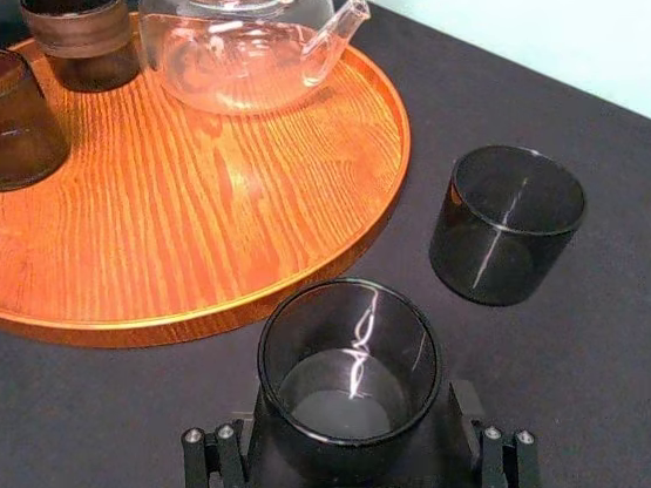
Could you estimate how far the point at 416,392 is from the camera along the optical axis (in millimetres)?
183

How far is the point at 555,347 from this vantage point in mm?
228

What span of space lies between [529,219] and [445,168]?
0.252 feet

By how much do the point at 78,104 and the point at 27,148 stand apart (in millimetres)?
89

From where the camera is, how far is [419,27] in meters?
0.46

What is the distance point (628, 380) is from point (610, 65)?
280mm

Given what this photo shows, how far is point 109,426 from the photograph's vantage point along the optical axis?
0.20 meters

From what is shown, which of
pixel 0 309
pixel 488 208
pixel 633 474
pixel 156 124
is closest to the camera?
pixel 633 474

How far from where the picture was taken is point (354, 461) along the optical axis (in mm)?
164

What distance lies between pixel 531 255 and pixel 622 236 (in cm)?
11.1

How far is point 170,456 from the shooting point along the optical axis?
191 mm

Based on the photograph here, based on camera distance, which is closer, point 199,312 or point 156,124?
point 199,312

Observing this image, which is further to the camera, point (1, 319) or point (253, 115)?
point (253, 115)

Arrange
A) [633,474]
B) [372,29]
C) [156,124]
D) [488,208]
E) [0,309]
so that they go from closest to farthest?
[633,474] → [0,309] → [488,208] → [156,124] → [372,29]

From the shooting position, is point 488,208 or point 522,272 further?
point 488,208

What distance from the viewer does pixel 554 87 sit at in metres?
0.39

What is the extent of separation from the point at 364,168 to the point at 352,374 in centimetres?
14.8

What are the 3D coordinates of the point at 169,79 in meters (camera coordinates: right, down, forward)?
(-0.109, -0.115, 0.328)

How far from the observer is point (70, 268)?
251 mm

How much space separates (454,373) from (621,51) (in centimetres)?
31.5

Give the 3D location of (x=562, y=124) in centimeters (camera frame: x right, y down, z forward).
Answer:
(18.5, -9.3, 35.5)

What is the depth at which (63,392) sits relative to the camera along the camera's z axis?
209 millimetres

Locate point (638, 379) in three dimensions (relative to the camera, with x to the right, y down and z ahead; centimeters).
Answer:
(15.3, 6.6, 21.7)
